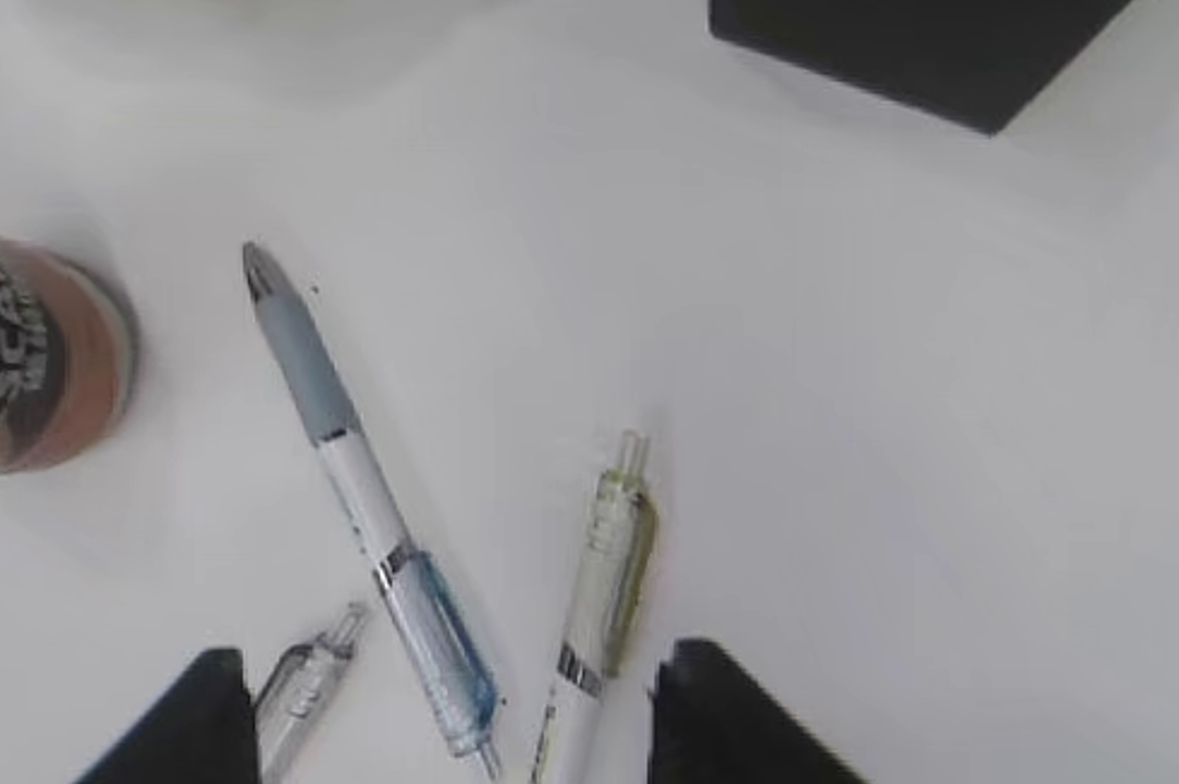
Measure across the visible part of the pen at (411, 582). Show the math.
Real span ≈ 14.6 cm
Opposite edges: (263, 249), (497, 774)
Span in pixels = sqrt((497 - 263)^2 + (774 - 249)^2) = 575 px
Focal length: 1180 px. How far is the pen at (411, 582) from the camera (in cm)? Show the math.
Depth = focal length * real span / span in pixels = 1180 * 14.6 / 575 = 30.0 cm
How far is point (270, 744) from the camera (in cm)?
30.7
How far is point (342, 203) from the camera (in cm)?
30.6
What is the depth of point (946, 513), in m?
0.275
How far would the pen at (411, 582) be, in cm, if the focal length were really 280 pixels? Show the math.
Depth = focal length * real span / span in pixels = 280 * 14.6 / 575 = 7.1 cm
